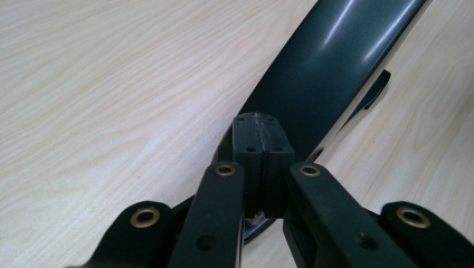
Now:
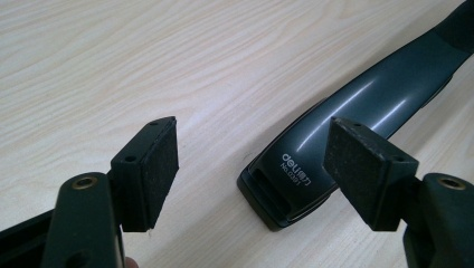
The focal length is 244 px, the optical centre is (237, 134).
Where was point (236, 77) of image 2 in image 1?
[188, 101]
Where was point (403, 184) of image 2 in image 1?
on the gripper
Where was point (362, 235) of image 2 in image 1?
hidden
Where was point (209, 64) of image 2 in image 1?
[161, 91]
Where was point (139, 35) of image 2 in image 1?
[89, 71]
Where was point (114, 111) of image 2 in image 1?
[65, 150]
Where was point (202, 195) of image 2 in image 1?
hidden
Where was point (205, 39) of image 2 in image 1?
[156, 68]
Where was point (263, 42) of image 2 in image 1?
[213, 65]
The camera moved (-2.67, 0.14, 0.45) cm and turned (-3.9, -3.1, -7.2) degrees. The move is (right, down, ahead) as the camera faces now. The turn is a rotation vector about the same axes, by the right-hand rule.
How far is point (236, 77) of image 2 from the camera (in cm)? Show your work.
In image 1: (188, 101)
Lens distortion: small
Without the rotation = (188, 101) rotated by (3.9, 3.1, 7.2) degrees = (207, 79)
Disparity in x = 207 - 236 = -29 px
Pixels from centre = 207 - 237 = -30 px
Depth = (focal length × move right - pixels from centre × move ahead) / disparity = (244 × (-2.67) - (-30) × 0.45) / (-29) = (-651.48 - (-13.5)) / (-29) = -637.98 / (-29) = 22.0 cm
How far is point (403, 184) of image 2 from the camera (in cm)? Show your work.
In image 1: it moves with the camera, so can't triangulate
Estimated depth ≈ 7.2 cm
